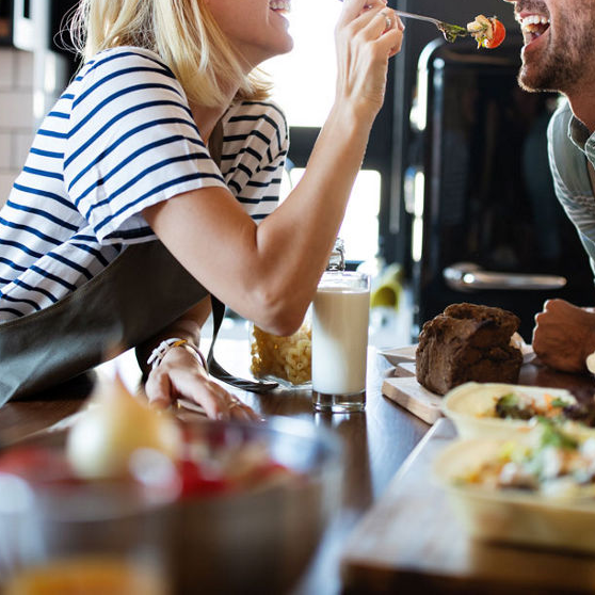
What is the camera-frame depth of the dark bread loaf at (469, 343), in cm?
127.9
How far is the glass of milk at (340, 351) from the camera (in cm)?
124.0
